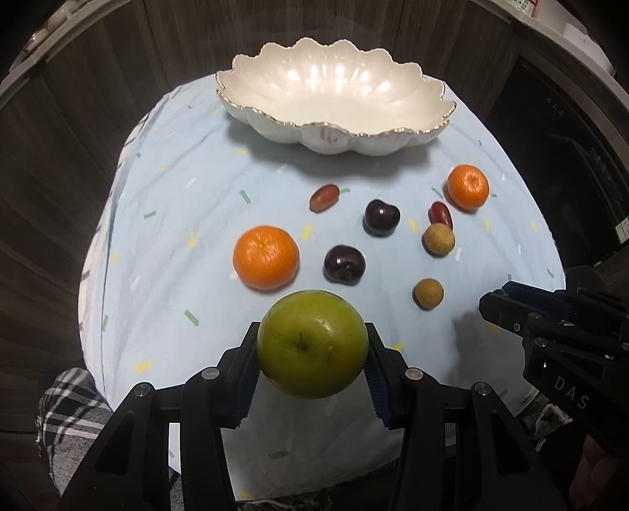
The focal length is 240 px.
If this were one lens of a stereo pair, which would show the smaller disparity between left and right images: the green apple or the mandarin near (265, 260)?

the mandarin

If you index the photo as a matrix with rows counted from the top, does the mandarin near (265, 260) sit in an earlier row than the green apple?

yes

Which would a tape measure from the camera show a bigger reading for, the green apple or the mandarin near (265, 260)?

the mandarin

